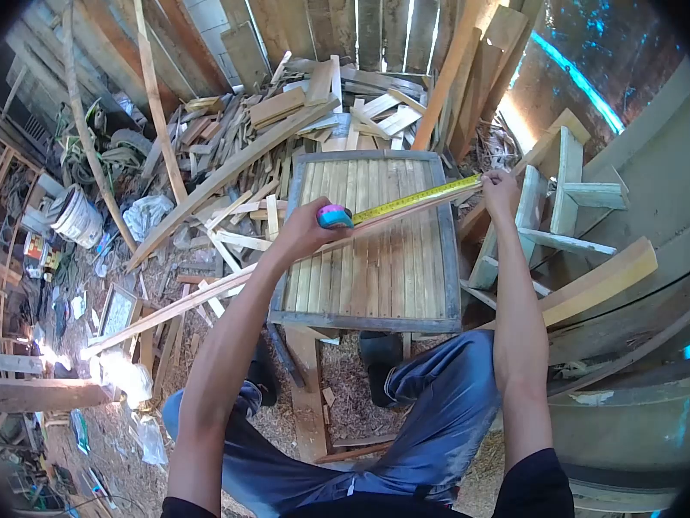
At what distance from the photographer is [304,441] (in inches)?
26.48

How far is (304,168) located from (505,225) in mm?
445

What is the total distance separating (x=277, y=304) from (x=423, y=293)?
26.3 centimetres

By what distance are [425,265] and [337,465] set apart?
1.648 feet

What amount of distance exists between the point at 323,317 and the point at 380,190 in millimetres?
288

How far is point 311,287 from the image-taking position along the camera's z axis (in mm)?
481

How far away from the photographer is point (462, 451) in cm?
30.1

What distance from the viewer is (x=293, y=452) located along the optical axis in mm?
672

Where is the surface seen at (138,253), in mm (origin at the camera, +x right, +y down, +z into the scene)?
(-980, -33, 980)

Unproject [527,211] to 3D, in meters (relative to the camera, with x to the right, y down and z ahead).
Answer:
(0.453, -0.121, 0.539)

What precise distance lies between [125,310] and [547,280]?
1.292 meters

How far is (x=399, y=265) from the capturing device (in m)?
0.477

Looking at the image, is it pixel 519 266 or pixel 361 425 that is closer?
pixel 519 266

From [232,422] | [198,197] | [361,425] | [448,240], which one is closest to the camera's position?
[232,422]

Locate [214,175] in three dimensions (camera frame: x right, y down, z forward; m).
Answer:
(-0.504, -0.327, 0.907)

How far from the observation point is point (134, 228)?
1073 millimetres

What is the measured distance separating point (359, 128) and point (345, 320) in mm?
720

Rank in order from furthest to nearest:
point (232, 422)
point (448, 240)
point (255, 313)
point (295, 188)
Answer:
point (295, 188) > point (448, 240) > point (232, 422) > point (255, 313)

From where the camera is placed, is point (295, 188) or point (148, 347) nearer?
point (295, 188)

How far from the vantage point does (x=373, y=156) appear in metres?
0.578

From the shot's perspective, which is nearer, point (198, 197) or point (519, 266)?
point (519, 266)

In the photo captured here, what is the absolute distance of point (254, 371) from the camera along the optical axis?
2.266 ft

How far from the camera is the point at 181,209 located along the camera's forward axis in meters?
0.930
